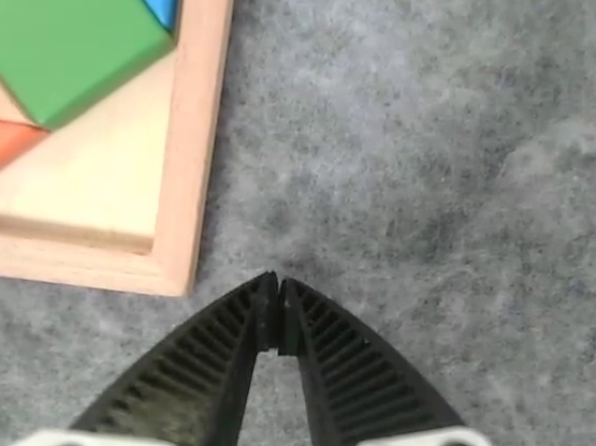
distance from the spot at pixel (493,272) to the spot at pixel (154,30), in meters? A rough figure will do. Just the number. 0.11
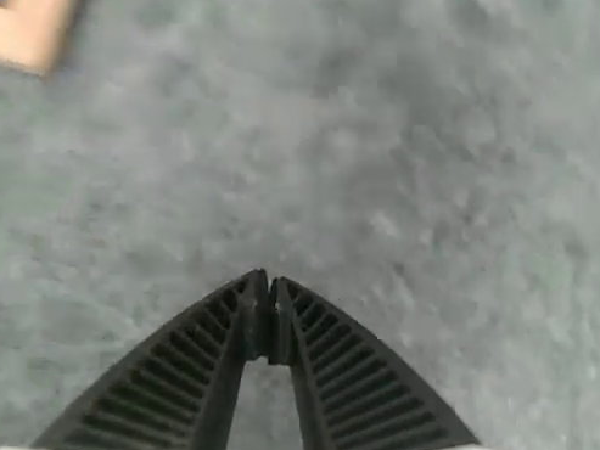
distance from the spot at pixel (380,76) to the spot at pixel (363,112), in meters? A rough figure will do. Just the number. 0.01
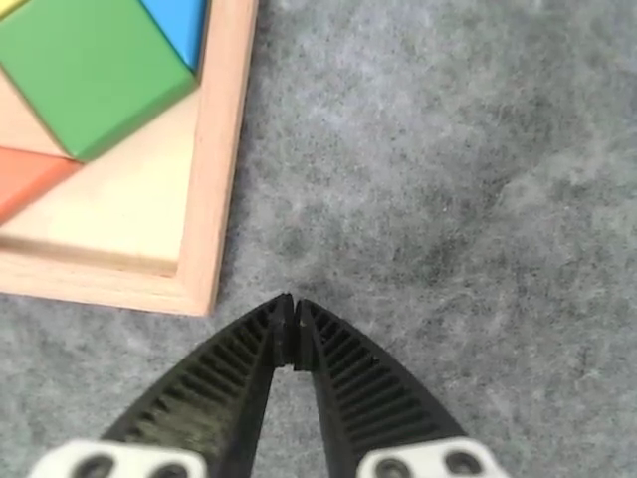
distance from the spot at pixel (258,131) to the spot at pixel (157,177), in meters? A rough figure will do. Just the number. 0.03
